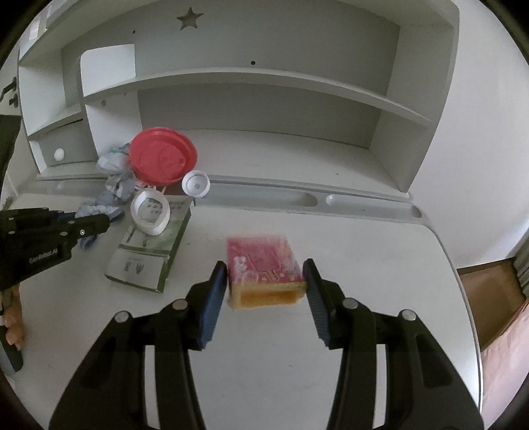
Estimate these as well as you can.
[request] What distance is there between the white cap at (195, 182) and the pink cover at (256, 260)? No need to be exact.
[reply] My estimate is 14 centimetres.
[request] Exceeds 1.9 centimetres in width: the pink cover at (256, 260)?
[reply] yes
[request] Tell me which of the pink cover at (256, 260) and the white cap at (195, 182) is more distant from the lens.
[reply] It would be the white cap.
